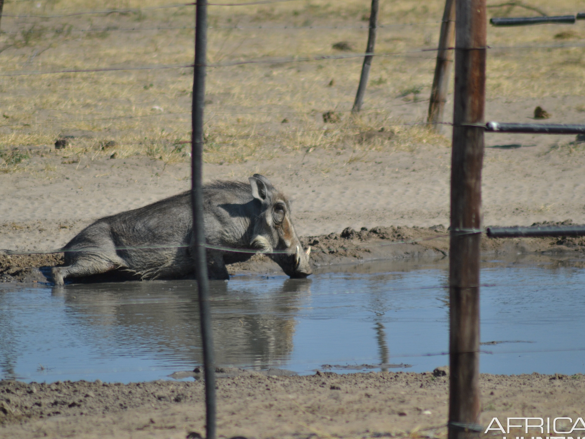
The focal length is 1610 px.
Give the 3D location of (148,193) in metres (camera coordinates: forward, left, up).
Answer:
(23.67, 2.13, 0.39)

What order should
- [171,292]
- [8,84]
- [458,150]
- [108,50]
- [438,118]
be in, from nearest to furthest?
[458,150], [171,292], [438,118], [8,84], [108,50]

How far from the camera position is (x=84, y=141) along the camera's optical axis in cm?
2781

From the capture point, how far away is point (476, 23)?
7.17 meters

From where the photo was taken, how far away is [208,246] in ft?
24.5

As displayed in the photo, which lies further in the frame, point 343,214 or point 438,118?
point 438,118

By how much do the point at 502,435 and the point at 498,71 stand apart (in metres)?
38.8

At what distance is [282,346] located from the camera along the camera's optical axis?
12.0 meters

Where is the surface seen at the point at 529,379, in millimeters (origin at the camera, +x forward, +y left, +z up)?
(9983, -1470, -988)

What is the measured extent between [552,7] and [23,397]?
59.5 meters

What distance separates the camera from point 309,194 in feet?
79.4

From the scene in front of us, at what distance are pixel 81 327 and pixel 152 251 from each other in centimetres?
409

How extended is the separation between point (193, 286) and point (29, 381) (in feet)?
21.4

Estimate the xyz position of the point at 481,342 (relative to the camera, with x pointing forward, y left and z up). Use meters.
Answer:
(12.29, -1.44, -0.94)

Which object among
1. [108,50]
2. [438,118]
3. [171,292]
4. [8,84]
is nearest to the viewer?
[171,292]

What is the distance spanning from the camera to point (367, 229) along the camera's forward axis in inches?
800

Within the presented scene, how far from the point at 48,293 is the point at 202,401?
7.40 meters

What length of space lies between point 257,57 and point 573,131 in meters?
44.3

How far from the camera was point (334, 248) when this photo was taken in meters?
19.0

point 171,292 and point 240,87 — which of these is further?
point 240,87

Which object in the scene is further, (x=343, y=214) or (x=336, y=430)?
(x=343, y=214)

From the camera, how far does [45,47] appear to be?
51791mm

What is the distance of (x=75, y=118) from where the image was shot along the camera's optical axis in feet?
107
